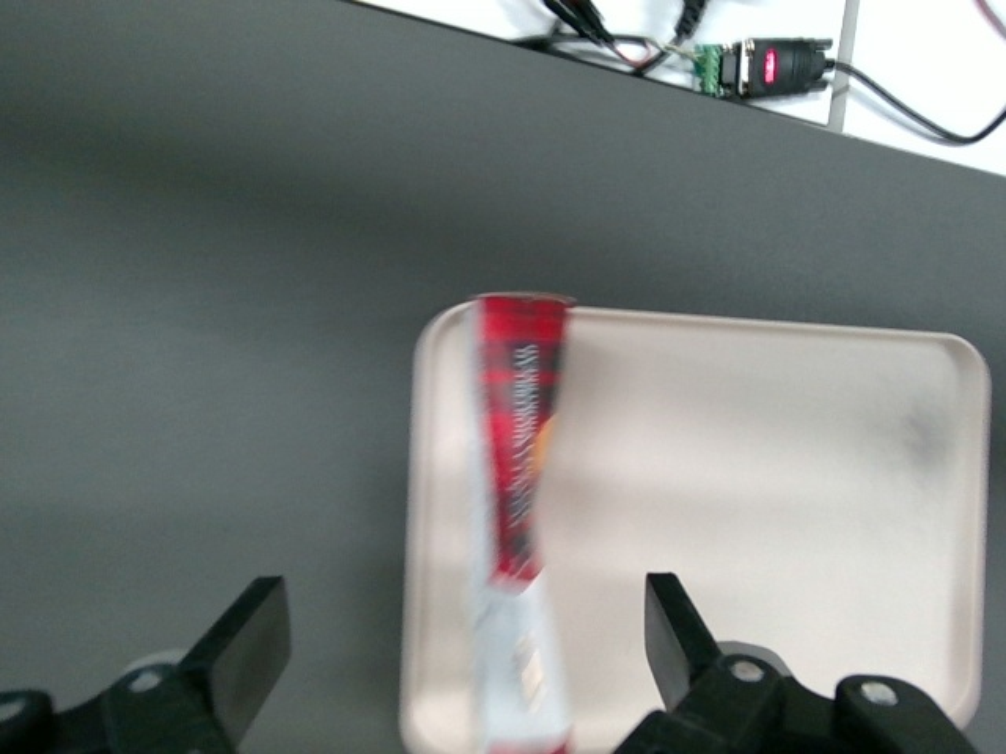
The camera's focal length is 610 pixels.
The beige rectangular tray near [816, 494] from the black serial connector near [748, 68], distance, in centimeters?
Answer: approximately 27.3 cm
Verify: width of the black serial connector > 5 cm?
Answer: no
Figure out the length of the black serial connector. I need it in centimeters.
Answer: approximately 8.6 cm
